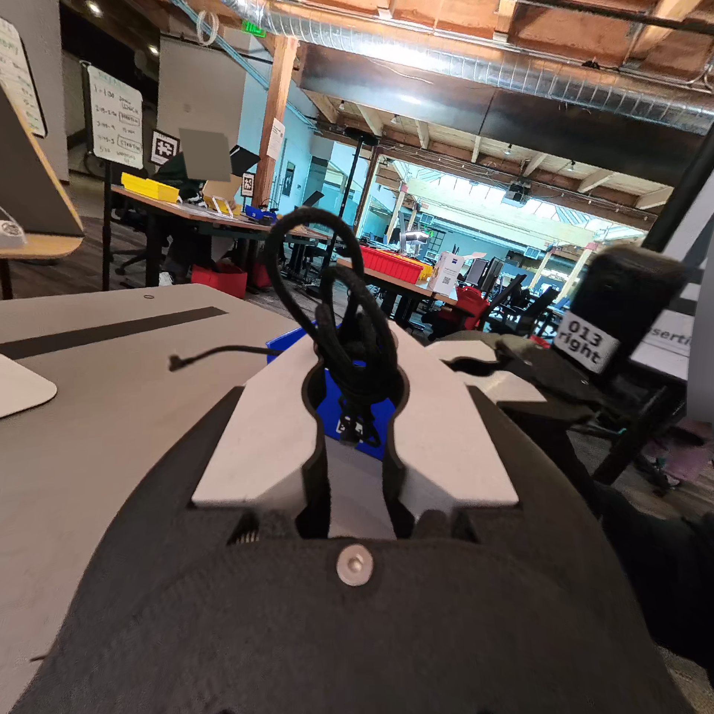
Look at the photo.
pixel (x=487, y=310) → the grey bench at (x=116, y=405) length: 2.42 m
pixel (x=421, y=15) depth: 3.23 m
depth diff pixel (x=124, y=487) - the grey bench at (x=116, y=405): -0.08 m
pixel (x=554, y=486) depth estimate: 0.07 m
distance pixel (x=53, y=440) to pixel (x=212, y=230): 2.39 m
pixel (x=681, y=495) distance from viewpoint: 2.13 m
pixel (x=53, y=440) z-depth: 0.29 m
